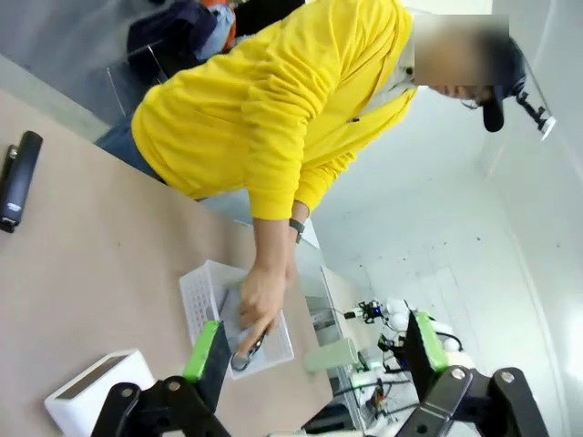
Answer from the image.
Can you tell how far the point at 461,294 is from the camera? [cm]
About 300.4 cm.
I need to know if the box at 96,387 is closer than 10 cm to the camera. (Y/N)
N.
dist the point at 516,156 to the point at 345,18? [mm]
About 3015 mm.
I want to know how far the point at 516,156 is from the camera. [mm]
About 2677 mm.
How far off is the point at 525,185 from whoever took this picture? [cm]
About 266.5 cm.
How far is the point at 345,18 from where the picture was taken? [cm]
About 50.1 cm.
